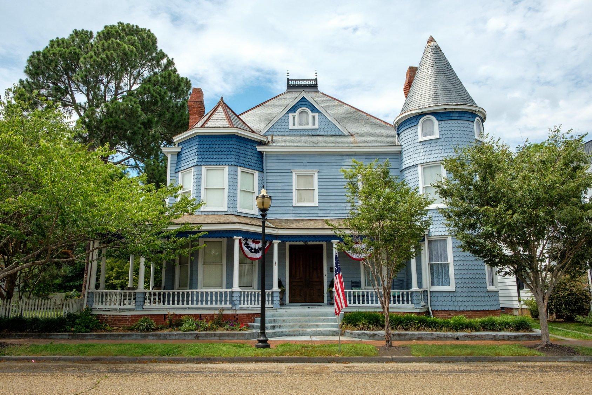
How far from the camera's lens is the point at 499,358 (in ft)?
37.4

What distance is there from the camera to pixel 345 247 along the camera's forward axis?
13.7m

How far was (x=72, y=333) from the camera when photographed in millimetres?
14727

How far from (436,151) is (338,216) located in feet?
15.8

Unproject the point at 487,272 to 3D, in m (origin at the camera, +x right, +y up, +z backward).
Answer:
(7.39, -2.89, -17.64)

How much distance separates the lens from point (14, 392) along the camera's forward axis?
775 centimetres

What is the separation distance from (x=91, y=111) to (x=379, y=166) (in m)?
15.7

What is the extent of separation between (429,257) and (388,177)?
5.13 metres

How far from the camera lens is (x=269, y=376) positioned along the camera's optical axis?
9.24 m

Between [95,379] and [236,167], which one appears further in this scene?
[236,167]

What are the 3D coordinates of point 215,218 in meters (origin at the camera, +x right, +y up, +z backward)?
(-3.09, -0.79, -17.53)

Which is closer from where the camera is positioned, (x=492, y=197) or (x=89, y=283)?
(x=492, y=197)

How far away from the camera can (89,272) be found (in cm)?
1761

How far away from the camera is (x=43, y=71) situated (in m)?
23.9

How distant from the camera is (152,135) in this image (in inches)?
992

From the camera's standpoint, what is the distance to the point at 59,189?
36.8 feet

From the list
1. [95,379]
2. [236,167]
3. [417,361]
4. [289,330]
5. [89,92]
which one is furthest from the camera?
[89,92]

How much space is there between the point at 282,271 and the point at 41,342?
8985 millimetres

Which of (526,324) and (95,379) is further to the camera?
(526,324)

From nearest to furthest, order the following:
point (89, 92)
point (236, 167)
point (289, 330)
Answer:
point (289, 330) < point (236, 167) < point (89, 92)

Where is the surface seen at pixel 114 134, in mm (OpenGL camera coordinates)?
(-9393, 3261, -23578)

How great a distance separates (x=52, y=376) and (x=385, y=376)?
22.1 ft

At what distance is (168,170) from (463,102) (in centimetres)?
1299
